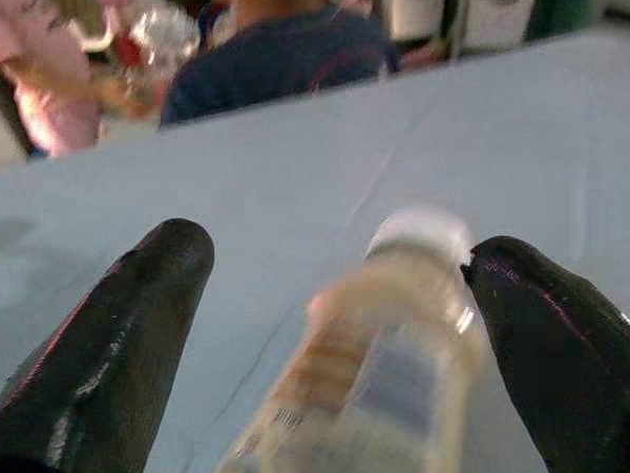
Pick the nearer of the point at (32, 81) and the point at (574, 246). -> The point at (574, 246).
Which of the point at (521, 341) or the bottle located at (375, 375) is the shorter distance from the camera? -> The point at (521, 341).
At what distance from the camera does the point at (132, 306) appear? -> ~67 millimetres.
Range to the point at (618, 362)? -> ~62 millimetres.
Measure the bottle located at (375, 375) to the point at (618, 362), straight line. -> ~58 millimetres.
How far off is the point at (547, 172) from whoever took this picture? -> ~243 millimetres.
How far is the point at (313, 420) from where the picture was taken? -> ~101 millimetres.
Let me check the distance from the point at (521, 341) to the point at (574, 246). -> ~137 millimetres.
